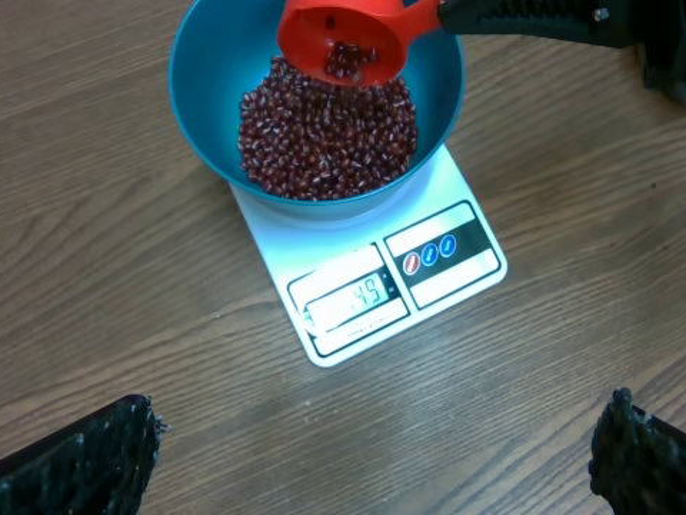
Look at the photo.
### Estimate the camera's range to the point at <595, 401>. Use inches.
12.1 inches

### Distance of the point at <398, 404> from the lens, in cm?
31.4 centimetres

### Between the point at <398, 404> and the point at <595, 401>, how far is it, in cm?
13.8 centimetres

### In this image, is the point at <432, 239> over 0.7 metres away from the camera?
No

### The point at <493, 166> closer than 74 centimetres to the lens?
Yes

